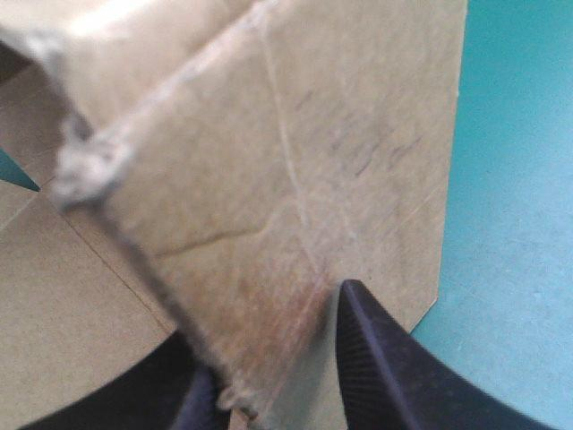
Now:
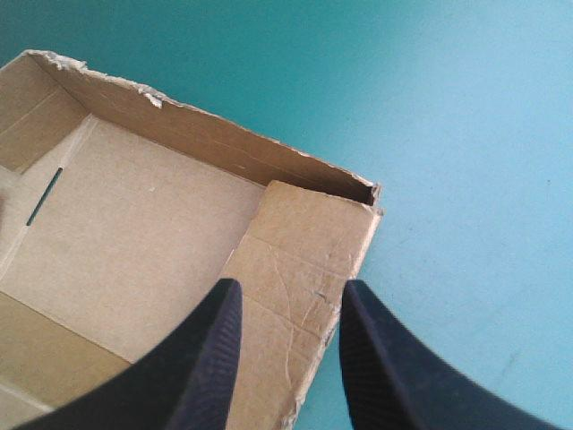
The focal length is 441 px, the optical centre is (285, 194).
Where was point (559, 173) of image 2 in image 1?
out of view
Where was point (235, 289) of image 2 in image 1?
on the gripper
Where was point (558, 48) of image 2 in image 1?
out of view
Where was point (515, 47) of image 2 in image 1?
out of view
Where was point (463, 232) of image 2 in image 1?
out of view
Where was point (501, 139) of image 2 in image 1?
out of view
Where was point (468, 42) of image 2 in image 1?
out of view
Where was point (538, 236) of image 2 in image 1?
out of view
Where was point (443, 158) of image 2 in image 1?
out of view
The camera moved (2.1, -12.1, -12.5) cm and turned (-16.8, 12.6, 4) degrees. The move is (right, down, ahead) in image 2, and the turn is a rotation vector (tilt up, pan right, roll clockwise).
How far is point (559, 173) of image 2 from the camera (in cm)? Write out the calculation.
In image 1: out of view, so can't triangulate
Estimated depth ≈ 36.2 cm
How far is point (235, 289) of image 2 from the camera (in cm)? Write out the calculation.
In image 1: it moves with the camera, so can't triangulate
Estimated depth ≈ 11.0 cm
